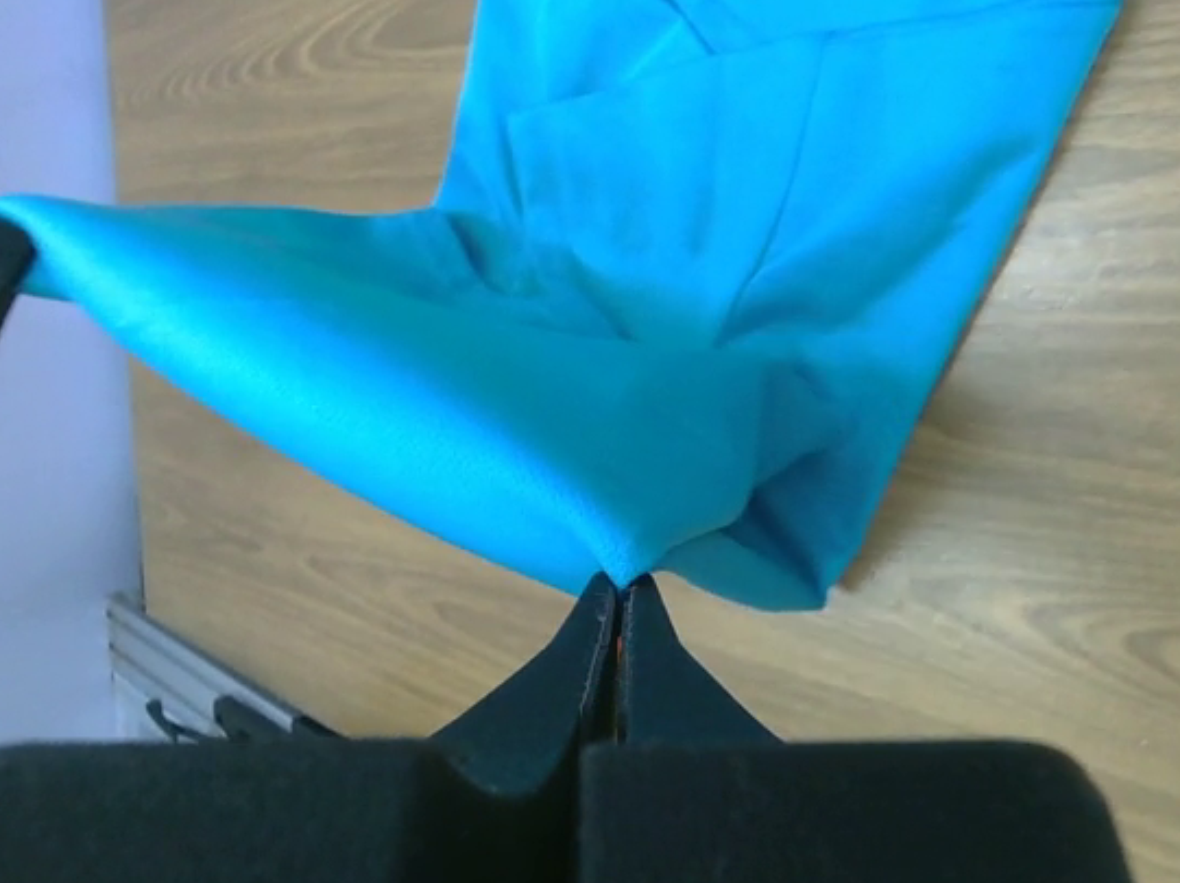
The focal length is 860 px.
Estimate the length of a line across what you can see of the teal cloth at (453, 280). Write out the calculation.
Real size ≈ 29.0 cm
Edges: (29, 280), (986, 280)
Size in the image = 986 − 29 = 957 px
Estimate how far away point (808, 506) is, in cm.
29.1
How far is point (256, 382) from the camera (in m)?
0.184
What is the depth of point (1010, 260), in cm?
25.5
